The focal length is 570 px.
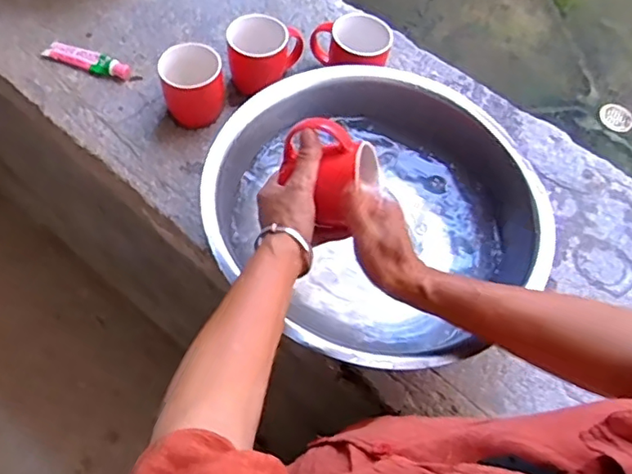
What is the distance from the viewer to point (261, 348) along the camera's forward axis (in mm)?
416

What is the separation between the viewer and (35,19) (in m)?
0.828

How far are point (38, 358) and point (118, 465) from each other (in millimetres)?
347

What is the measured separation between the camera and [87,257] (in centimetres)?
144.8

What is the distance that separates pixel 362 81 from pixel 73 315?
3.445 ft

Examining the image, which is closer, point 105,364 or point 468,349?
point 468,349

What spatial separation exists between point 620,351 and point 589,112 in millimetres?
1868

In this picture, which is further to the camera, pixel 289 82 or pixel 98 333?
pixel 98 333

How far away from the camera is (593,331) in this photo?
0.457 m

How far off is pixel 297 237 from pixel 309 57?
1.436 feet

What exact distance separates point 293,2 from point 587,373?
2.290 ft

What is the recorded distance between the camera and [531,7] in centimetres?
230.0

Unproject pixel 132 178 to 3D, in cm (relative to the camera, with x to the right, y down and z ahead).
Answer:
(-23.1, -7.4, 70.3)

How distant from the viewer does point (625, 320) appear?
456mm

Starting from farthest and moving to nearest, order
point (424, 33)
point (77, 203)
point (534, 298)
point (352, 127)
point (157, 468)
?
1. point (424, 33)
2. point (77, 203)
3. point (352, 127)
4. point (534, 298)
5. point (157, 468)

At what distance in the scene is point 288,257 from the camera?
0.477m

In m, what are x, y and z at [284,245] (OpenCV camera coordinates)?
(-0.027, 0.007, 0.480)

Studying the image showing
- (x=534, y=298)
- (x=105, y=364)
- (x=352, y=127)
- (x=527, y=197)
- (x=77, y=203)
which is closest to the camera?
(x=534, y=298)

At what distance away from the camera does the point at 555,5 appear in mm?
2321

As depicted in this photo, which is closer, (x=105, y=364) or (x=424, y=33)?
(x=105, y=364)

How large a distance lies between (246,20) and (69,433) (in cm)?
101.7

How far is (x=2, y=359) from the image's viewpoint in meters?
1.332

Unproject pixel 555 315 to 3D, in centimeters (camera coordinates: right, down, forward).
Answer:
(19.1, 6.3, 46.9)
